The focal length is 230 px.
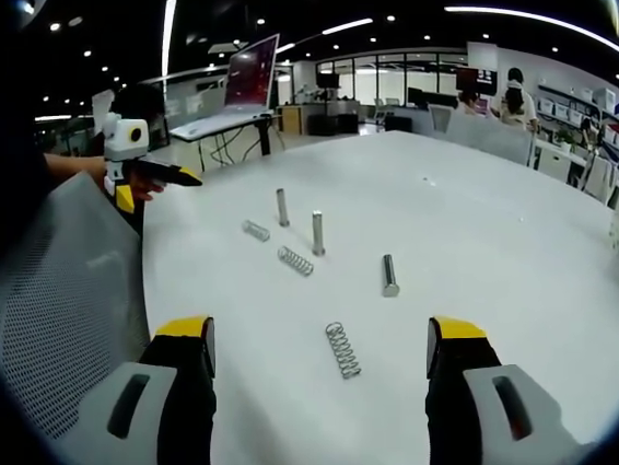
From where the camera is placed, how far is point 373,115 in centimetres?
497.0

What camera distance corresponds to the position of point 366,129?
4644mm

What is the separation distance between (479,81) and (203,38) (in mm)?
5033

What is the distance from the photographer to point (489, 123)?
782 millimetres

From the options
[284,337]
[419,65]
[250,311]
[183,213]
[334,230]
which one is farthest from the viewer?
[419,65]

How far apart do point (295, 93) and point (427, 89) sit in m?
3.108

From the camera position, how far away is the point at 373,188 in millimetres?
463

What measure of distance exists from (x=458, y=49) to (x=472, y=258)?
5.397 metres

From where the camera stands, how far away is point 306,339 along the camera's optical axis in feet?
0.636

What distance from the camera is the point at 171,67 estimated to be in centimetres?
361.3

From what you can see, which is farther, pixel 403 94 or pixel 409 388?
pixel 403 94

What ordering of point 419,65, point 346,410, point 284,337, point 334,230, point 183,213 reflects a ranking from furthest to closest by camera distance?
point 419,65, point 183,213, point 334,230, point 284,337, point 346,410

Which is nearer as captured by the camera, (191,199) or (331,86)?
(191,199)

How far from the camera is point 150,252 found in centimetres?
31.8

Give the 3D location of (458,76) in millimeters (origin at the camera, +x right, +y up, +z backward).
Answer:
(1976, 2042, -2076)

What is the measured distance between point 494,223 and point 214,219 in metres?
0.506

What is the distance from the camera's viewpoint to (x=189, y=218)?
15.92 inches

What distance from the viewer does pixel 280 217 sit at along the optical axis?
352 mm

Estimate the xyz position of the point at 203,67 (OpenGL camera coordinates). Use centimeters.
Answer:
(-246.7, 375.6, -395.0)

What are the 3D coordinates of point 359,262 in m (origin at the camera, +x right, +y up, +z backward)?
(0.060, -0.036, -0.277)

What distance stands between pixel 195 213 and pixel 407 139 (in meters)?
0.929

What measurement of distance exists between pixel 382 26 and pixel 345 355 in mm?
5502
